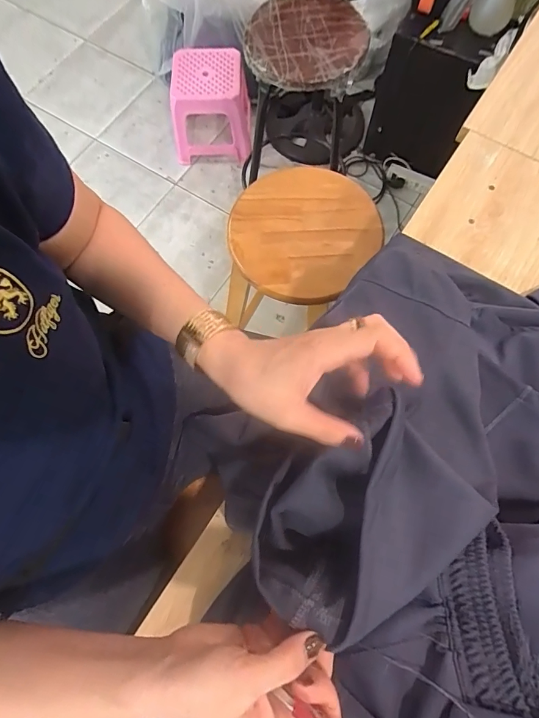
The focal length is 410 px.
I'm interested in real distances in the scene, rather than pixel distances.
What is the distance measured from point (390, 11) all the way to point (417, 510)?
6.046 ft

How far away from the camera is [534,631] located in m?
0.28

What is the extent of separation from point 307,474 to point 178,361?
22.6 cm

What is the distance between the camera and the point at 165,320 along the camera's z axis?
13.75 inches

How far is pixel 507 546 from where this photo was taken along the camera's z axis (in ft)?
1.05

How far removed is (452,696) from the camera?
25.6 centimetres

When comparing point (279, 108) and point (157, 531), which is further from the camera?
point (279, 108)

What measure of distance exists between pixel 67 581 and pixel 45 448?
0.725 ft

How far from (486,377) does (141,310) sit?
360 millimetres

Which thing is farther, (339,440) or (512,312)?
(512,312)

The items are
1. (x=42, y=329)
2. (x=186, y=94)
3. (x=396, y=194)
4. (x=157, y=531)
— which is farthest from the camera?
(x=396, y=194)

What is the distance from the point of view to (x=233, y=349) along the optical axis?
0.989ft

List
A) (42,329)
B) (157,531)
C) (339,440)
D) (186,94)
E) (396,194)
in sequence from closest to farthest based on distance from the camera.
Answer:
(42,329) → (339,440) → (157,531) → (186,94) → (396,194)

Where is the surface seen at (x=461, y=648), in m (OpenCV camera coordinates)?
(0.132, 0.199, 0.278)

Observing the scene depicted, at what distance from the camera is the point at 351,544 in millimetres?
322

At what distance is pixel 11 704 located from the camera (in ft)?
0.83

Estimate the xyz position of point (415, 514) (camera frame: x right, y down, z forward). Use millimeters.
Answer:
(112, 119, 311)

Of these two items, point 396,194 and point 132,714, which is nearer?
point 132,714

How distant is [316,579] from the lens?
0.29 m

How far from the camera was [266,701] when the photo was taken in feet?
0.81

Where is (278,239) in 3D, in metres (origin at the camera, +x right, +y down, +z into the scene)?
(0.016, -0.218, 0.741)

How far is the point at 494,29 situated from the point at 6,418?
5.098 ft

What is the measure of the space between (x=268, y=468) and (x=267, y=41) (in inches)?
39.49
